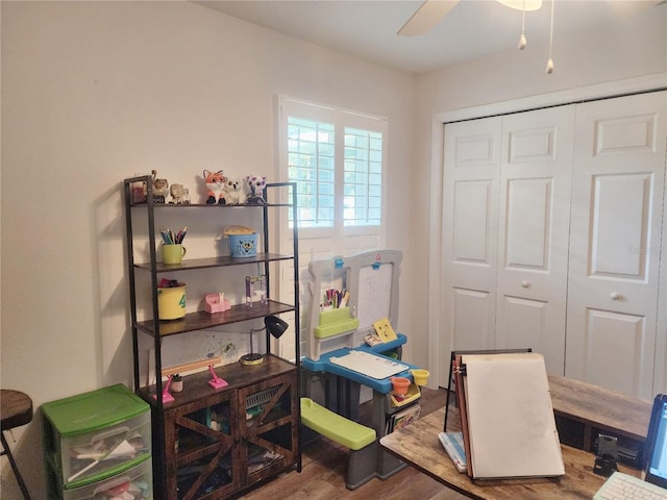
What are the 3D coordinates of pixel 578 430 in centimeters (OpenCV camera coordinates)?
(89, 66, 163)

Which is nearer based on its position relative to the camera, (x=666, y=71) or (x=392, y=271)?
(x=666, y=71)

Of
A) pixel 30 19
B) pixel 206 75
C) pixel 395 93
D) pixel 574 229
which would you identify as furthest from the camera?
pixel 395 93

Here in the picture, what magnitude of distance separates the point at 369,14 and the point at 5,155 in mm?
1819

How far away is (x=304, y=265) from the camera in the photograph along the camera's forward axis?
2.82 m

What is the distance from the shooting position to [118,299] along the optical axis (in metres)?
2.11

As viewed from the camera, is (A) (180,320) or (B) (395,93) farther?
(B) (395,93)

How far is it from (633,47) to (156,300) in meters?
2.79

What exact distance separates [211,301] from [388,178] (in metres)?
1.66

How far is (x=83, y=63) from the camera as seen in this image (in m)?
1.95

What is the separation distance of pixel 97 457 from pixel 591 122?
304 centimetres

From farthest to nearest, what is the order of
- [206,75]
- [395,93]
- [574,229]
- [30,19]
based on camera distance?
[395,93], [574,229], [206,75], [30,19]

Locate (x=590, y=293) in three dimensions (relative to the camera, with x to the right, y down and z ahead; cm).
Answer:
(156, 26, 272)

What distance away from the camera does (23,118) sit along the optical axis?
1.82m

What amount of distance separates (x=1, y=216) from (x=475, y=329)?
290 cm

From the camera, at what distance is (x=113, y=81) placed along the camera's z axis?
2.04 metres

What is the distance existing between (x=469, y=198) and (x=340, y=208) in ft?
3.24

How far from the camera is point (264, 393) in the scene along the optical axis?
92.4 inches

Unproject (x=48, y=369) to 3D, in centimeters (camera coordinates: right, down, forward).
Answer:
(-123, 52, 194)

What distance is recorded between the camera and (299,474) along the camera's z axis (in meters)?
2.45

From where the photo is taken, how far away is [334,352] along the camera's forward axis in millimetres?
2822

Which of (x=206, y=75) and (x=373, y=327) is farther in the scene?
(x=373, y=327)

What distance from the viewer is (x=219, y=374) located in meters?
2.32
